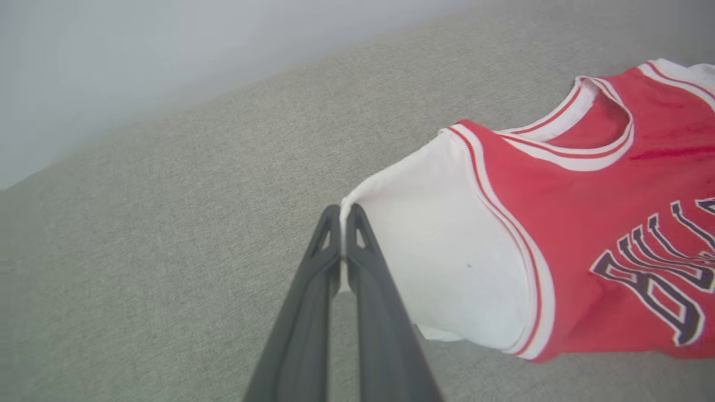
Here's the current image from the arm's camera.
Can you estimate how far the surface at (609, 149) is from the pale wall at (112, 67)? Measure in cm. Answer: About 60.0 cm.
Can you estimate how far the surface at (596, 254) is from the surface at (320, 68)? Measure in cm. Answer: About 30.7 cm.
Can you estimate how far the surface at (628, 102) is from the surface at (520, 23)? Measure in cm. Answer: About 15.8 cm.
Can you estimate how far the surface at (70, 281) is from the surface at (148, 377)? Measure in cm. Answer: About 10.9 cm.
